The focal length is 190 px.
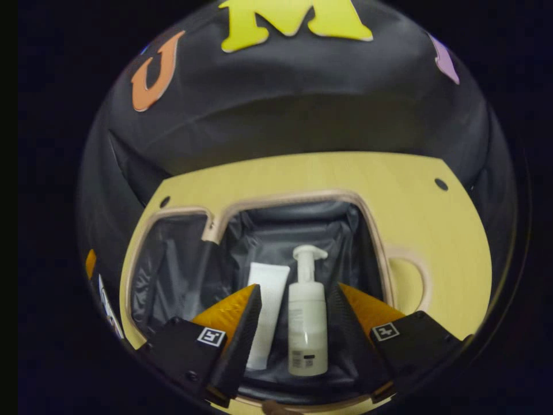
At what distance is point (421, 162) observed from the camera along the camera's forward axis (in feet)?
1.426

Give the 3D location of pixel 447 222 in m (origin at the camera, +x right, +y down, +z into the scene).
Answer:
(0.368, 0.025, 0.285)

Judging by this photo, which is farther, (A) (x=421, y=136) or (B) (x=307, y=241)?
(A) (x=421, y=136)

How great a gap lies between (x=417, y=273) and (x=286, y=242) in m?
0.243

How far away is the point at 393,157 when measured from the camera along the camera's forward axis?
0.463m

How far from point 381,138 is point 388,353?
609 mm

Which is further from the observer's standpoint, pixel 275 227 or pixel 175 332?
pixel 275 227

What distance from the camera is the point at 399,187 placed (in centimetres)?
37.8

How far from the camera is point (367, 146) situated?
20.23 inches

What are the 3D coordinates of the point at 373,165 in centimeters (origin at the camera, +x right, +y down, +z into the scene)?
(25.5, -13.5, 44.8)

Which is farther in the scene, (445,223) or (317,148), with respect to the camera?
(317,148)

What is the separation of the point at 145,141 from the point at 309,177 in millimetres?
476

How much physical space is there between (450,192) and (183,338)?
58.5cm

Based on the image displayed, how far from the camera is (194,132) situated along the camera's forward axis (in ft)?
1.556

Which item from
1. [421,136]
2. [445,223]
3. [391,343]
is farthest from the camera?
[421,136]

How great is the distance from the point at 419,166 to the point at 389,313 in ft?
1.742

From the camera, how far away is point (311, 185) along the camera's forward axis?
1.411 feet

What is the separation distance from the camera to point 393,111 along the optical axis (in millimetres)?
410

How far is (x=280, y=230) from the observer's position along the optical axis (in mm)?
319

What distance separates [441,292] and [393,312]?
257 mm

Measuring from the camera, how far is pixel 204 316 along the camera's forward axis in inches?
3.57

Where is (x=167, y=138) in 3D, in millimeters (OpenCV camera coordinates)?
(-314, -233, 444)

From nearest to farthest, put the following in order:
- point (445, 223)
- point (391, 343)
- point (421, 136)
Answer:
1. point (391, 343)
2. point (445, 223)
3. point (421, 136)
